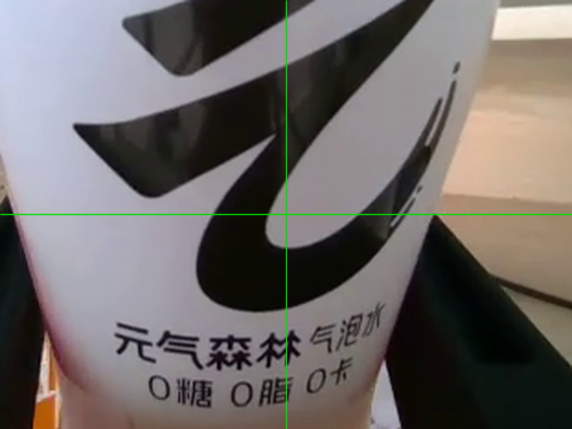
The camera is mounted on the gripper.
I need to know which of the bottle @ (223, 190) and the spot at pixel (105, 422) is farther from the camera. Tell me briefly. The spot at pixel (105, 422), it's more distant.
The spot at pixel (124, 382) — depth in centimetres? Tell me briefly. Looks like 8.1 centimeters.
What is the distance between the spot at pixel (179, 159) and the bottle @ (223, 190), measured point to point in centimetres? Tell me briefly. It's about 0.6 centimeters.
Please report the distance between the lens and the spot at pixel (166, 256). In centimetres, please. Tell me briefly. It's about 6.8 centimeters away.
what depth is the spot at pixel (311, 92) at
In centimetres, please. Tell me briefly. About 6.1 centimeters.
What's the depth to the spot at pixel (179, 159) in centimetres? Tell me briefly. The camera is 6.2 centimeters from the spot at pixel (179, 159).
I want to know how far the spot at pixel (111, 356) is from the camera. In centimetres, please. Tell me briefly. Around 7.9 centimeters.
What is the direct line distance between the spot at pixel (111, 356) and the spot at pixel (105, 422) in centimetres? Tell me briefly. About 1.5 centimeters, straight-line.
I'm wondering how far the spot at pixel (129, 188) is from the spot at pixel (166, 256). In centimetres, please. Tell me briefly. My estimate is 1.0 centimeters.
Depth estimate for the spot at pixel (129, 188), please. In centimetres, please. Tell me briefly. 6.3 centimeters from the camera.
